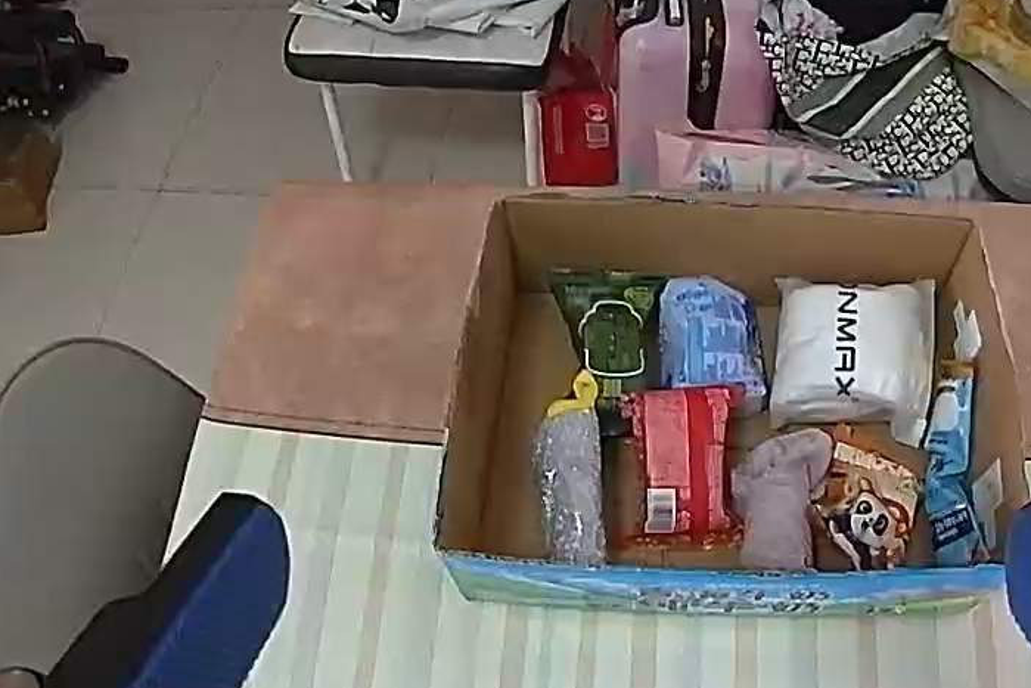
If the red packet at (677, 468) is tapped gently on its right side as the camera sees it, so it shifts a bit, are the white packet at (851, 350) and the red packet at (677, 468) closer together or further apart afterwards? further apart
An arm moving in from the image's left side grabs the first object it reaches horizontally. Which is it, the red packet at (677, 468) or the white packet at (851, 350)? the red packet
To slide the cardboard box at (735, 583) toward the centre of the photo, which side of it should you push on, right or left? right
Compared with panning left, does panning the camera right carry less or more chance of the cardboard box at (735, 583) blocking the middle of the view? more
